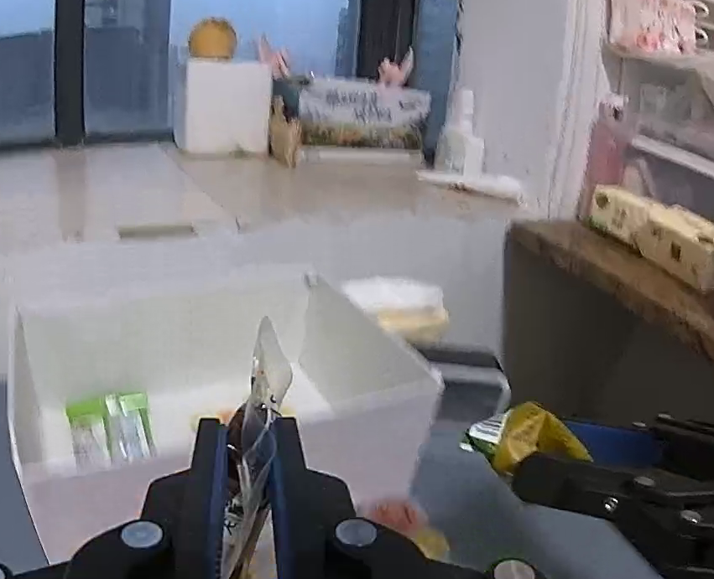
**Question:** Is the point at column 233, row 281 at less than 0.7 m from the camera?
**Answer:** Yes

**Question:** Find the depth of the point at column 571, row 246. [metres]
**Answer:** 0.753 m

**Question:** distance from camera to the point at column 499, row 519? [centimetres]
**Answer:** 39.8 cm

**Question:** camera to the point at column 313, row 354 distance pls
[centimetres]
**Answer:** 52.3 cm

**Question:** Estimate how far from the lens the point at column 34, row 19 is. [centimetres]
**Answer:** 77.9 cm

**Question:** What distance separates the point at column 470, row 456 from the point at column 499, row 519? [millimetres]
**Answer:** 78 mm

